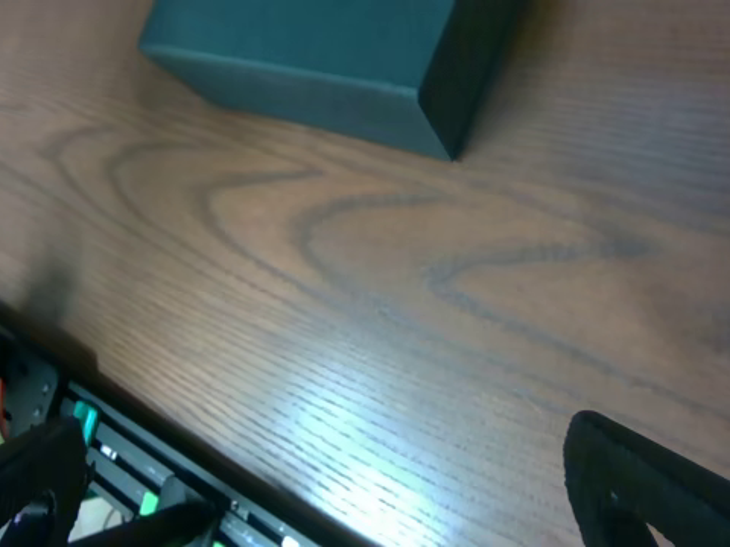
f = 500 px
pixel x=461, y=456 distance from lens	27 cm
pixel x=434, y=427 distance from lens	28 cm
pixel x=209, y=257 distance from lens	36 cm
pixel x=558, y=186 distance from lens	27 cm
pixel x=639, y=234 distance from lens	26 cm
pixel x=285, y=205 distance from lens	34 cm
